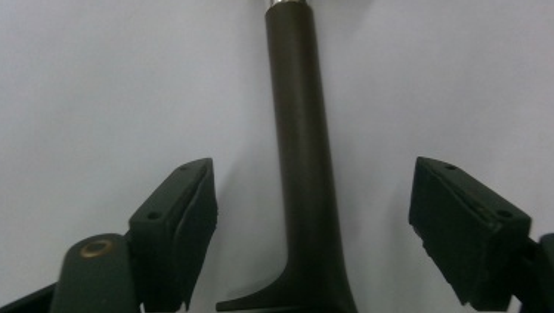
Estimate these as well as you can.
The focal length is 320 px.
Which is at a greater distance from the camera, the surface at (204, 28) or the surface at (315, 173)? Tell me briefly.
The surface at (204, 28) is the more distant one.
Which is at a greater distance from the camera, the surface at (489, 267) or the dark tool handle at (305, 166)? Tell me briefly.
The dark tool handle at (305, 166) is the more distant one.
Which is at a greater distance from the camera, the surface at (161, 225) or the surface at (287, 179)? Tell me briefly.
The surface at (287, 179) is the more distant one.
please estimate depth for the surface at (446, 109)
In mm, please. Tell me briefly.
I'd estimate 131 millimeters.
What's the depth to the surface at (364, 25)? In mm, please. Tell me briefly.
It's about 137 millimeters away.
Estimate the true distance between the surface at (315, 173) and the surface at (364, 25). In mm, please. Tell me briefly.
The distance is about 72 millimeters.
